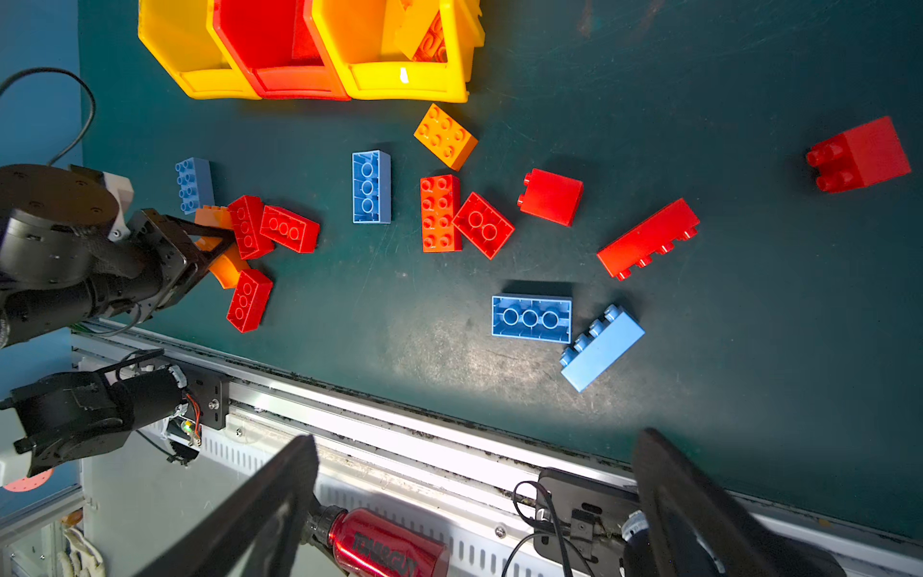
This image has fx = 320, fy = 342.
### If you push the blue brick at (597, 349) sideways from its left side, as seen from the camera, does it move toward the gripper or away from the gripper?
away from the gripper

### Cropping in from just one edge, from which edge, top or bottom, would the odd-shaped orange lego at (440, 133) survive longer than the blue brick at (597, 349)?
bottom

